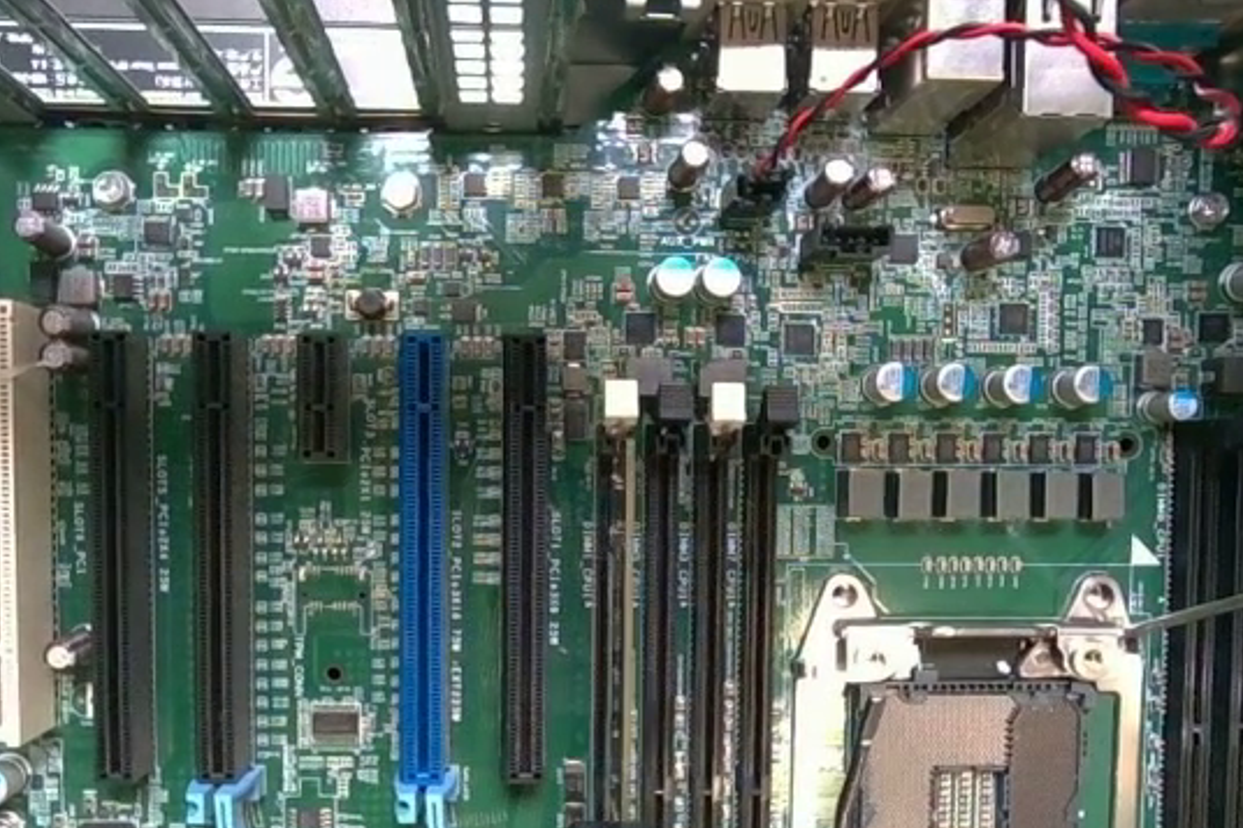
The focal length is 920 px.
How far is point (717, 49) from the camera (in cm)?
17.6
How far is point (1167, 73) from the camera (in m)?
0.187
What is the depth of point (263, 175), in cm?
18.8
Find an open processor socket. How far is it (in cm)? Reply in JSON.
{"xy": [965, 796], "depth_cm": 19.7}
